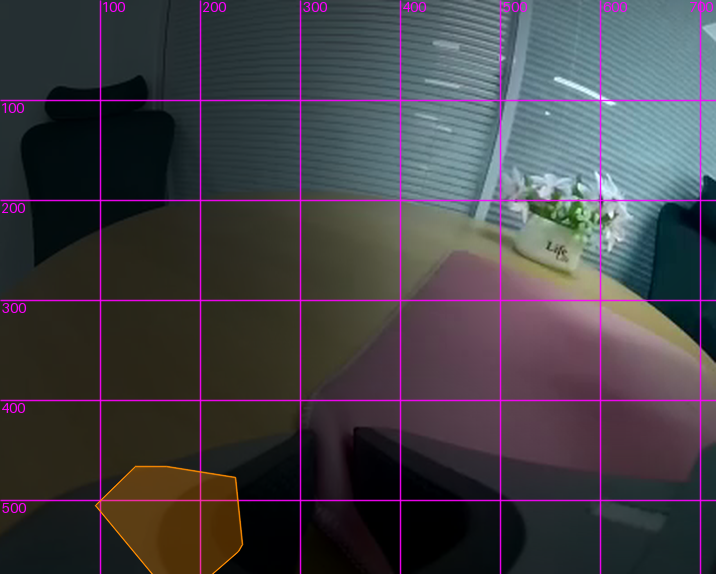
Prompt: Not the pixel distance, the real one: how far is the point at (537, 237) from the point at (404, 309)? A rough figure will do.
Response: Roughly 375 mm.

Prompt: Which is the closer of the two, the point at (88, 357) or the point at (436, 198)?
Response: The point at (88, 357), I think.

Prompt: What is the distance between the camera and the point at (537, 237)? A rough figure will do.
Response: Its depth is about 449 mm.

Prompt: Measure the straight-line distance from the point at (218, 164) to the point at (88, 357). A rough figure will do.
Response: The distance is about 884 mm.

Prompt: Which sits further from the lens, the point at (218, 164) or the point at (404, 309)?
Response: The point at (218, 164) is the more distant one.

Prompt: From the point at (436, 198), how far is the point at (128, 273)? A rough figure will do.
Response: roughly 754 mm

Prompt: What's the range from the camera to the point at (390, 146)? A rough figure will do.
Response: I'd estimate 716 mm.

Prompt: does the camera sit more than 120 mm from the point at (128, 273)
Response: Yes.

